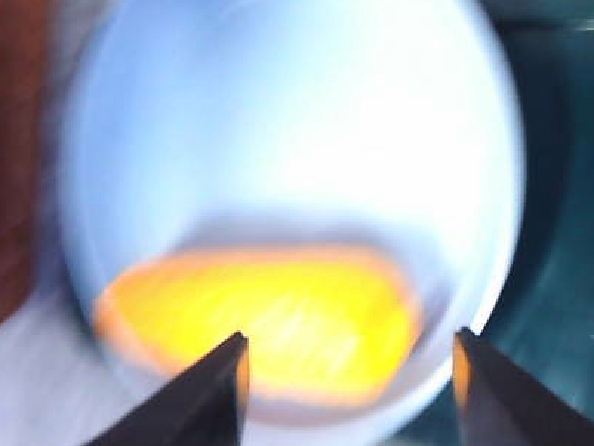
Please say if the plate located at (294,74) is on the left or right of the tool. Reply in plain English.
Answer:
For the plate located at (294,74), it's left.
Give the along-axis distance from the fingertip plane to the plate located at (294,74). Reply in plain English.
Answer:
That'd be 6.1 in.
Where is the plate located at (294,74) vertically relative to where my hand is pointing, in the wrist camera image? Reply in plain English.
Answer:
Move 0.8 in up.
